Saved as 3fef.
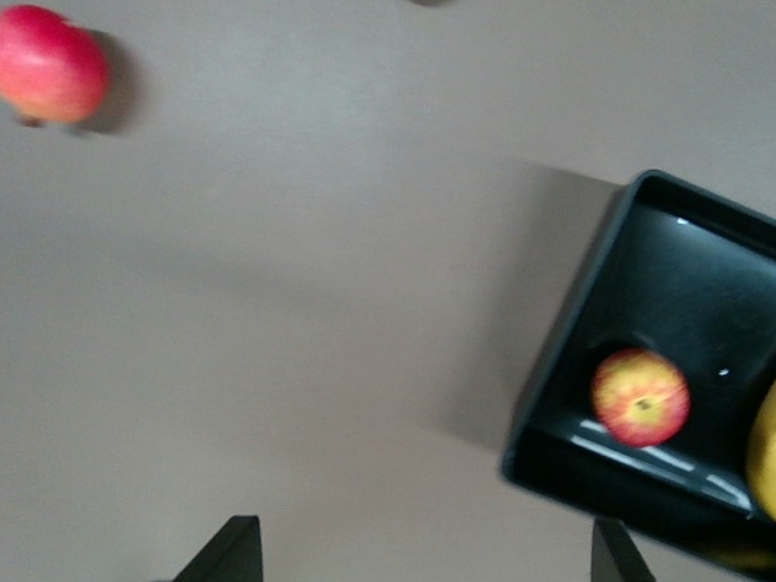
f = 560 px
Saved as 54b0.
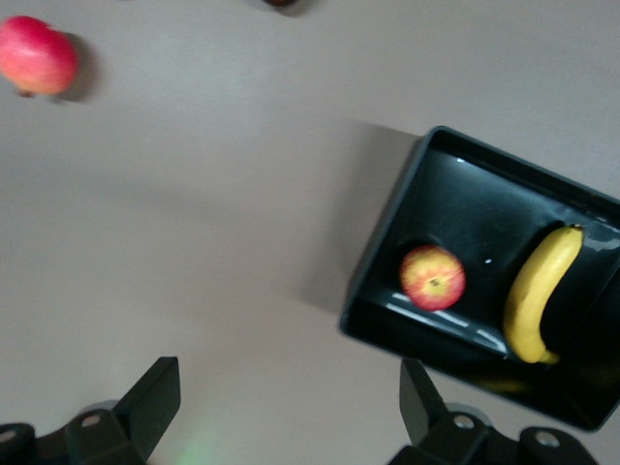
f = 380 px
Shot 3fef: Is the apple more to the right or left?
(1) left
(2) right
(2)

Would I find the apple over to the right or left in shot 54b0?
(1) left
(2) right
(2)

